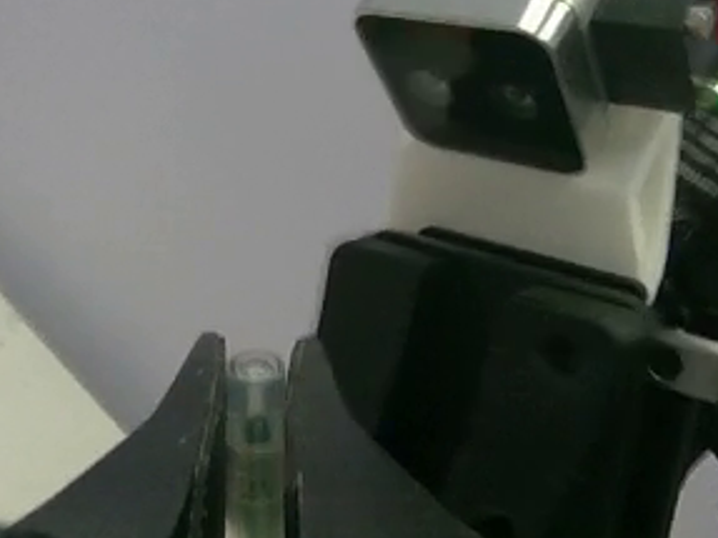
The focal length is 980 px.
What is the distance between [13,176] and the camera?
0.877 metres

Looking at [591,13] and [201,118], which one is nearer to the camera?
[591,13]

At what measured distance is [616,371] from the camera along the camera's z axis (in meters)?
0.159

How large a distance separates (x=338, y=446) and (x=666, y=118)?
110mm

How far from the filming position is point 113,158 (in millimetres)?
847

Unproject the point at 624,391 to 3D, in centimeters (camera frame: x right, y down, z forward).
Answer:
(4.3, 2.0, 16.0)

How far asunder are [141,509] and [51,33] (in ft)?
2.782

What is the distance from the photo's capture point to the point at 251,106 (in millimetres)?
808

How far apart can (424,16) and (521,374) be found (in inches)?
2.53

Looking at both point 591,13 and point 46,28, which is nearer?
point 591,13

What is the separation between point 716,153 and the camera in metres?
0.231

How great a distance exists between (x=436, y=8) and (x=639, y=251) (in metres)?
0.057

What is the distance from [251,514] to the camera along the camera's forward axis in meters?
0.111

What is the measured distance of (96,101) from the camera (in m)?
0.849

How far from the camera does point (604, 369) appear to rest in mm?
160

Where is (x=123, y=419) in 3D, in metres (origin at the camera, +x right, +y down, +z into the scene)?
(-0.199, 0.126, 0.815)

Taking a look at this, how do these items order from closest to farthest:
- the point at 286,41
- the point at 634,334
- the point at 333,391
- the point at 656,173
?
the point at 333,391 < the point at 634,334 < the point at 656,173 < the point at 286,41

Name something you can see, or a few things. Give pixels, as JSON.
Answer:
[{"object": "pen", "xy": [253, 516]}]
